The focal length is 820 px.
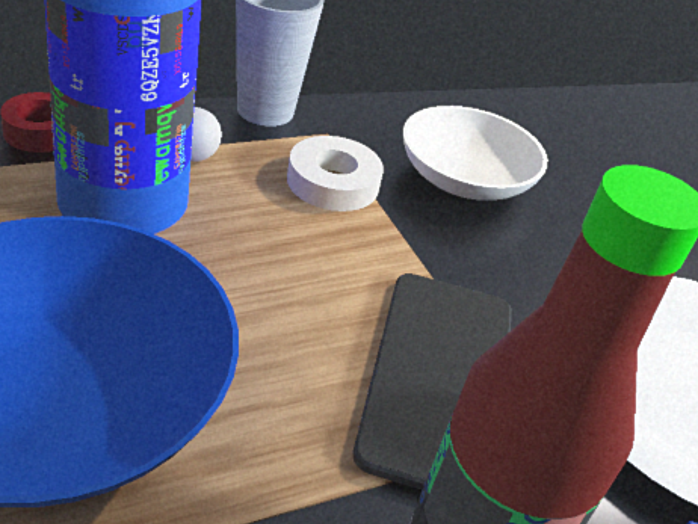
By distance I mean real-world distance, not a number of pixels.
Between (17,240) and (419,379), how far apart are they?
240 millimetres

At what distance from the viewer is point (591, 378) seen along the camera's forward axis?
0.846 ft

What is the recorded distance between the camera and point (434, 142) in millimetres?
667

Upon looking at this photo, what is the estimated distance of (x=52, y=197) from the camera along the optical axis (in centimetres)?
54.3

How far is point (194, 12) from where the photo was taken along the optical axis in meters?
0.455

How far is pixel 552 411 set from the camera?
0.264 meters

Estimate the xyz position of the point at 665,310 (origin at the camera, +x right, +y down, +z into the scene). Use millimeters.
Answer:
(210, 32, 553)

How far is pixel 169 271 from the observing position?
18.11 inches

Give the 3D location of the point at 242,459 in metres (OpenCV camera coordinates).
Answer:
(-0.054, 0.100, 0.415)

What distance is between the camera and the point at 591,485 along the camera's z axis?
276 millimetres

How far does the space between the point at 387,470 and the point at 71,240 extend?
21.8 centimetres

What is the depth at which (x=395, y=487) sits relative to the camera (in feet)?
1.384

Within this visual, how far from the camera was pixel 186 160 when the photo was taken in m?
0.524

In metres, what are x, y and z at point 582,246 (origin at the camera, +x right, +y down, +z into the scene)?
(0.069, -0.005, 0.244)

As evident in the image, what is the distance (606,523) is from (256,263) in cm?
25.3
